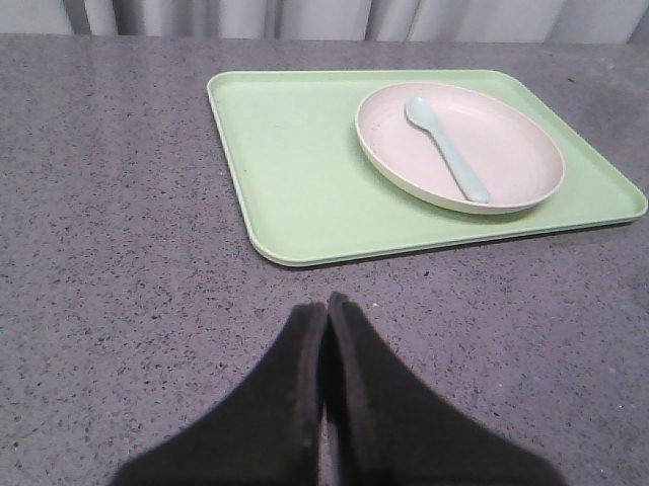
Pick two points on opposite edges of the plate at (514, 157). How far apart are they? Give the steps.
Actual size ~ 19.3 cm
Edge pixels: (356, 114), (561, 183)
Size in the image = sqrt((561 - 356)**2 + (183 - 114)**2) = 216 px
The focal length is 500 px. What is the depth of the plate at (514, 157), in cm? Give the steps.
Depth = focal length * actual size / size in the image = 500 * 19.3 / 216 = 44.7 cm
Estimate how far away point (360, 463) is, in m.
0.06
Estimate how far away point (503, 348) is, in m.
0.34
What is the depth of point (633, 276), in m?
0.41
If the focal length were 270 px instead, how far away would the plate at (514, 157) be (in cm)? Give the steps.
Depth = focal length * actual size / size in the image = 270 * 19.3 / 216 = 24.1 cm
